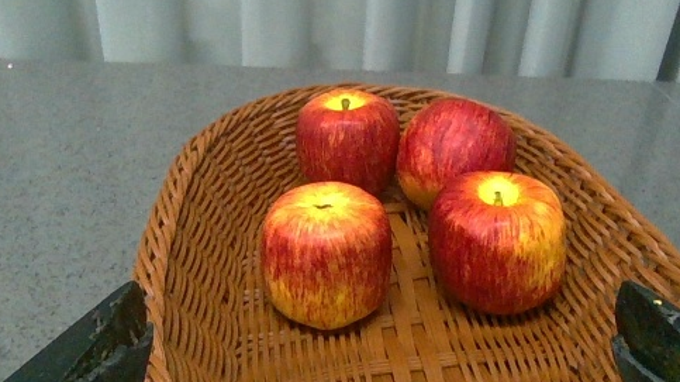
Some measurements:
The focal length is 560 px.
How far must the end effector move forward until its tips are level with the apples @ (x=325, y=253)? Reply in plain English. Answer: The approach depth from the fingertips to the apples @ (x=325, y=253) is about 4.8in.
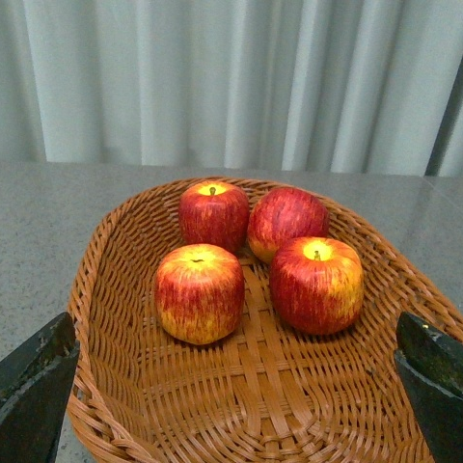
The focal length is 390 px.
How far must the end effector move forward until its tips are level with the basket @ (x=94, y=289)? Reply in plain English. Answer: The approach depth from the fingertips to the basket @ (x=94, y=289) is about 5.0in.
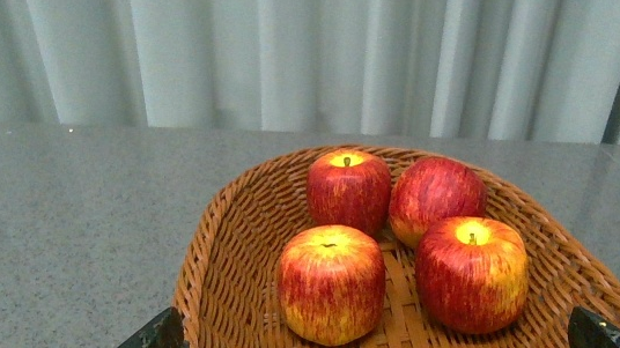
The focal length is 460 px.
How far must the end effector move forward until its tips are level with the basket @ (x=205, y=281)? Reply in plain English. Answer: The approach depth from the fingertips to the basket @ (x=205, y=281) is about 5.0in.
